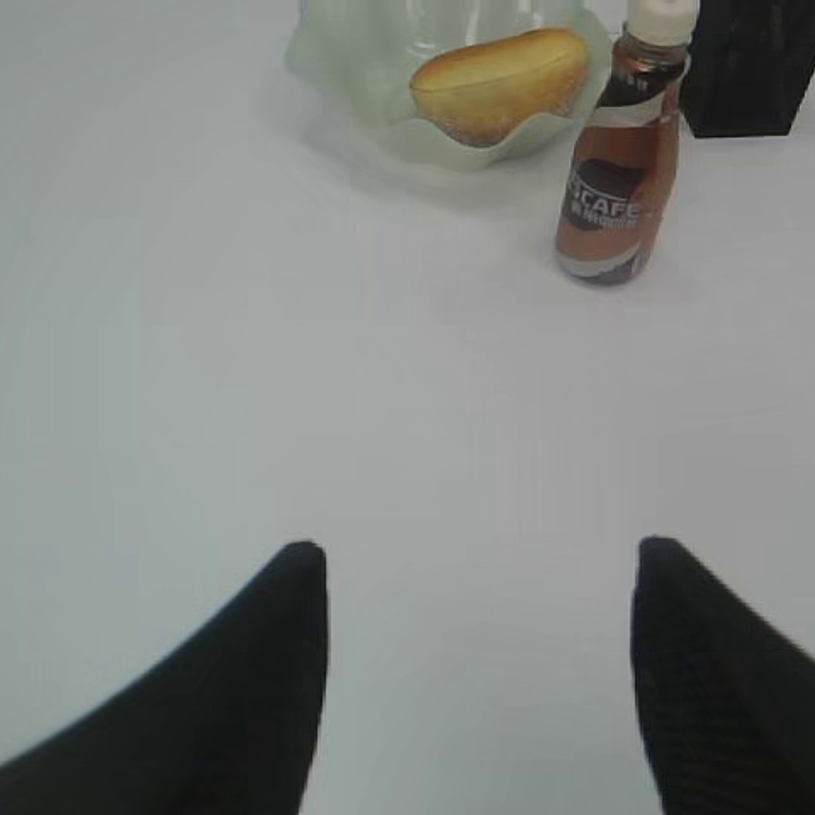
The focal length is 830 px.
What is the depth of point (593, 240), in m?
0.471
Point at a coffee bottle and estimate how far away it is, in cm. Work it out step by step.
Position in the image: (625, 151)
Edge pixels: (584, 128), (676, 148)
Apparent span = sqrt((676 - 584)^2 + (148 - 128)^2) = 94 px
Real span: about 4.8 cm
Depth = focal length * real span / apparent span = 830 * 4.8 / 94 = 42.4 cm
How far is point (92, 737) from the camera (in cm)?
7.2
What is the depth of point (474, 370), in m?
0.454
